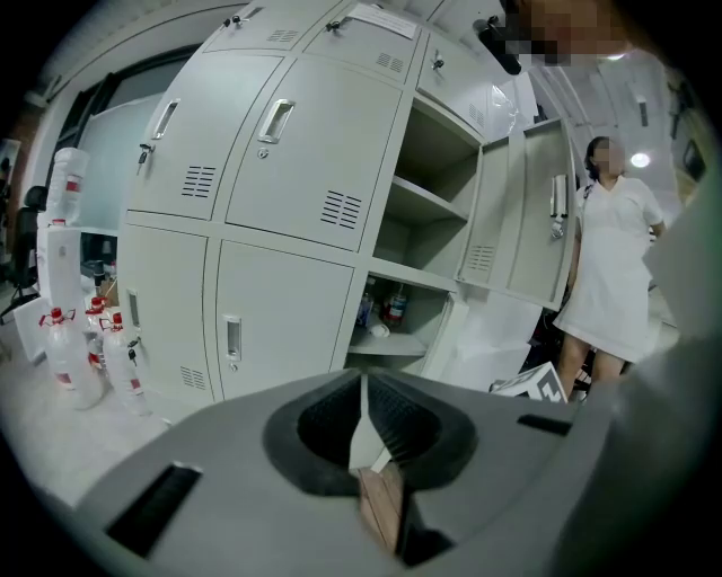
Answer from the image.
distance from camera to the open locker at pixel (422, 193)?
About 39.8 centimeters from the camera.

Measure how far the open locker at pixel (422, 193) and point (248, 182) are from each other.
Roughly 39.8 centimeters.

distance from camera to point (346, 345)?
37.6 centimeters from the camera.

How far does point (395, 202) lie from the point of view of this shot?
Point (395, 202) sits about 51.2 centimeters away.

